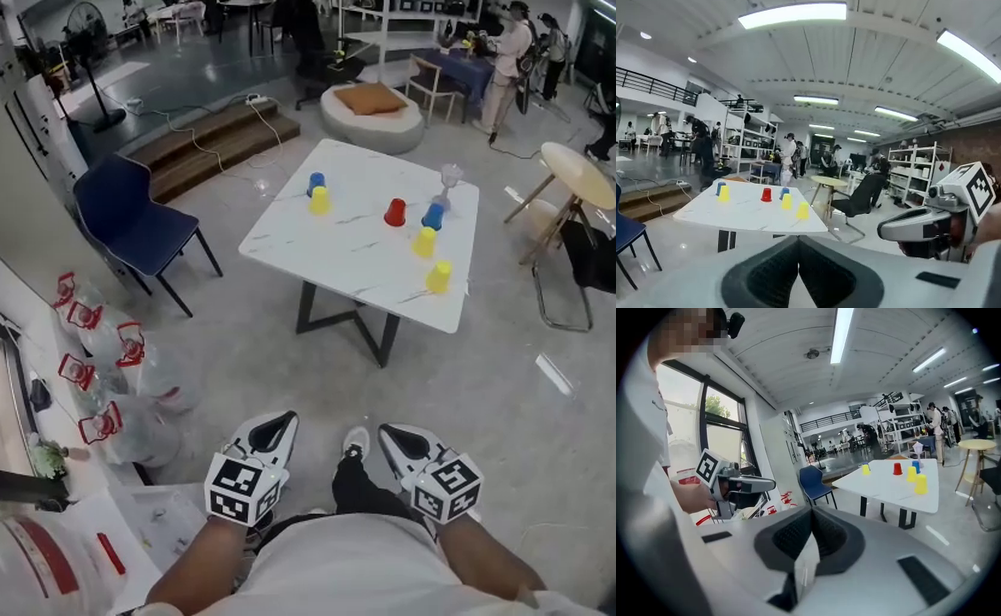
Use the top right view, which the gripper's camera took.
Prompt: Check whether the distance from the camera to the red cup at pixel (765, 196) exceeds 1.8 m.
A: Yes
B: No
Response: B

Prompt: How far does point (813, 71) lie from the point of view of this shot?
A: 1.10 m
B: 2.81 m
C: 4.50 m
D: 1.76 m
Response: B

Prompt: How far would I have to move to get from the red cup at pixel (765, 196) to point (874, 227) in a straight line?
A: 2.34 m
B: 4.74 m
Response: A

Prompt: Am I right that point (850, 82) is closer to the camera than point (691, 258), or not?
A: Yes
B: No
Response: B

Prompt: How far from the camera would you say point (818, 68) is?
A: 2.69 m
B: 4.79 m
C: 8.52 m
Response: A

